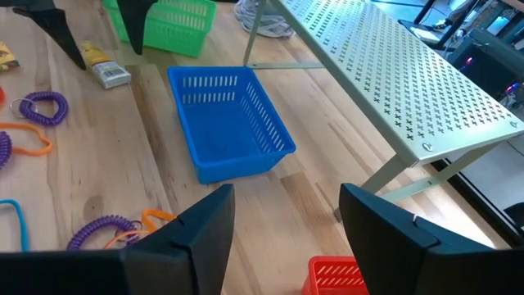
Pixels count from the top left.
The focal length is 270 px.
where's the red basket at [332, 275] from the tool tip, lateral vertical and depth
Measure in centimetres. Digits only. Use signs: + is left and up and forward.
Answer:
(-4.9, -14.1, +9.0)
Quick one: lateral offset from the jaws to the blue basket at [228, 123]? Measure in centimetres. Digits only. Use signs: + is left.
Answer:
+6.6
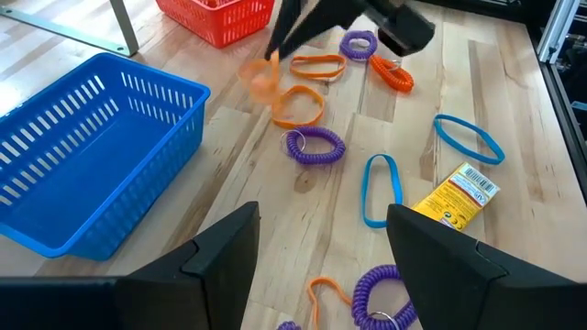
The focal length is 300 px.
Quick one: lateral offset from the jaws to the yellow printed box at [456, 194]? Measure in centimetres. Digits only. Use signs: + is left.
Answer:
-12.4
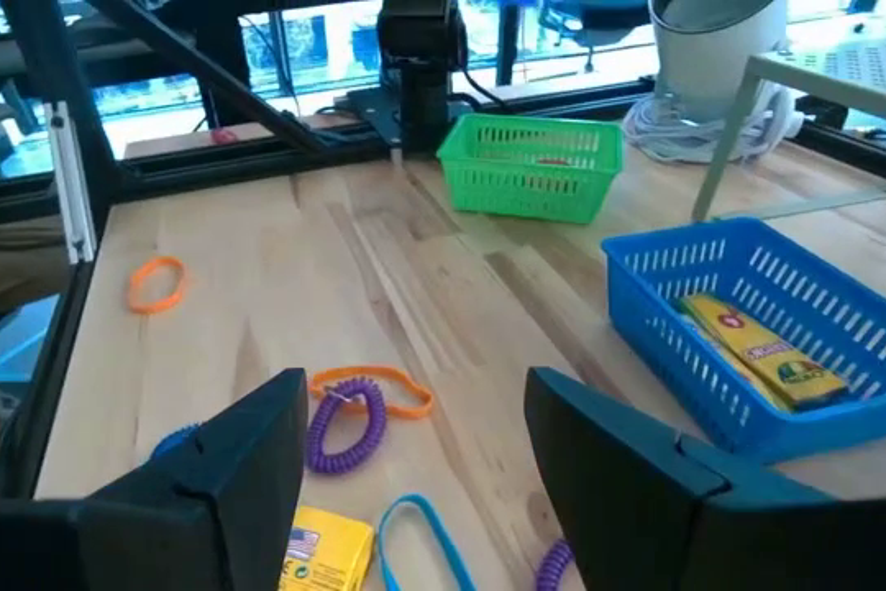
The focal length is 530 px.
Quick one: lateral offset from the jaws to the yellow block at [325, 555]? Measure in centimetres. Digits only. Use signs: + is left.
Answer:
+3.3
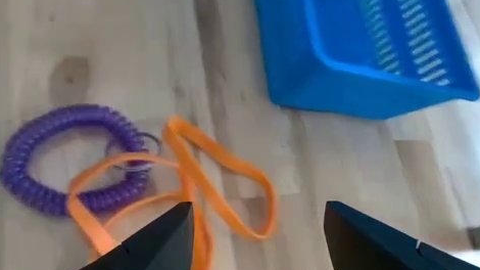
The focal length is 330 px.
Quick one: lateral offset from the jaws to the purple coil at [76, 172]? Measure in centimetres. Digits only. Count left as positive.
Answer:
+7.6
